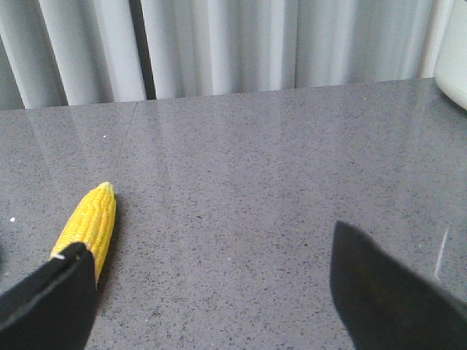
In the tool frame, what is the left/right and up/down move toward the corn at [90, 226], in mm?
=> left: 124 millimeters, then down: 134 millimeters
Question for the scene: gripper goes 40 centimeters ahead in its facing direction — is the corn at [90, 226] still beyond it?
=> nope
